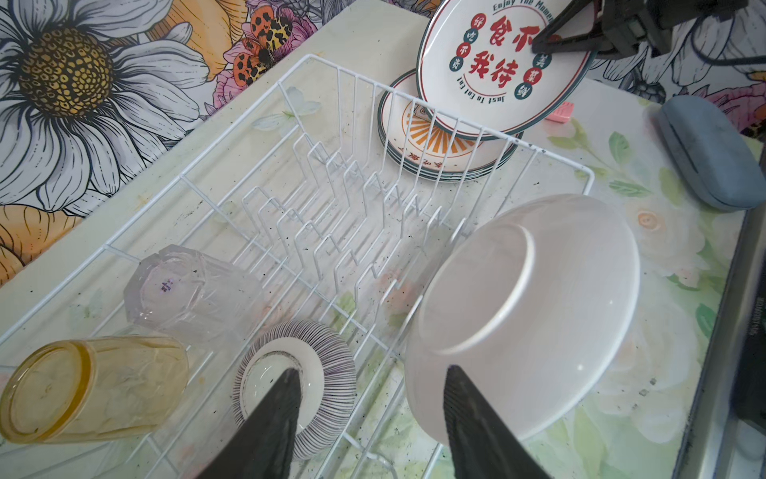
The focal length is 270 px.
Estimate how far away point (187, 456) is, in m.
0.265
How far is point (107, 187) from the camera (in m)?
0.422
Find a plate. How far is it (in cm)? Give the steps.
Pixel: (482, 75)
Endpoints: (416, 67), (588, 67)
Apparent size = 588 - 416 = 172 px
Real size ~ 20.0 cm
Distance = focal length * real size / apparent size = 270 * 20.0 / 172 = 31.4 cm
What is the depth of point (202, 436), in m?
0.271
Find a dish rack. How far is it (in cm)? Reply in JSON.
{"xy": [296, 202], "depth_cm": 37.8}
